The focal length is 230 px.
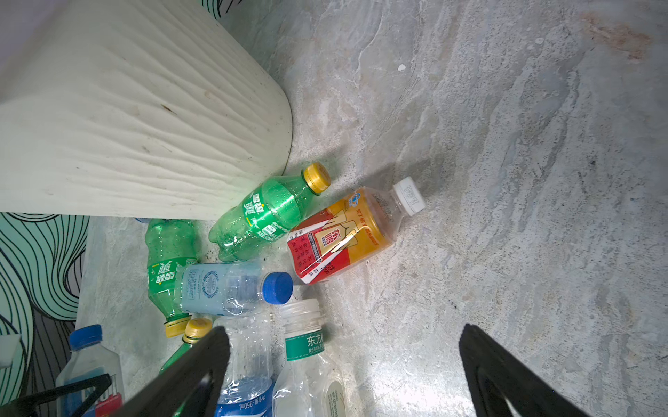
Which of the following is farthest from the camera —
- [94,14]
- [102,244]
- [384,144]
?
[102,244]

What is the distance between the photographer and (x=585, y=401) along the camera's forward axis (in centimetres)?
16.4

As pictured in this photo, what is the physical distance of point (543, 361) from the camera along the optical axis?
0.582 ft

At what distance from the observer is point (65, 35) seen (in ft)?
0.42

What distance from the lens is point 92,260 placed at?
21.63 inches

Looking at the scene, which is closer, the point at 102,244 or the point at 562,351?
the point at 562,351

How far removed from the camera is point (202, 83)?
20.1cm

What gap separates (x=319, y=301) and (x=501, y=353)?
216 millimetres

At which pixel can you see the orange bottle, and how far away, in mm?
[343, 235], 204 mm

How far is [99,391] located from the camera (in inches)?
11.48

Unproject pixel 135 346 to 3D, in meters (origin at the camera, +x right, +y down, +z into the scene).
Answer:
(-0.374, 0.238, 0.422)

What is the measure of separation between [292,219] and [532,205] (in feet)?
0.72

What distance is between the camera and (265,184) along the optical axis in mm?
257

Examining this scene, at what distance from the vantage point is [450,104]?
0.24 meters

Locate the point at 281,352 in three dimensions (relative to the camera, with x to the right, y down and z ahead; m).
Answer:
(-0.074, 0.167, 0.284)

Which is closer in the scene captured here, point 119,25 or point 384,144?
point 119,25

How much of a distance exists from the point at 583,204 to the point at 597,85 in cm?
9.0

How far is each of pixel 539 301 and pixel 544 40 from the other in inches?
8.24
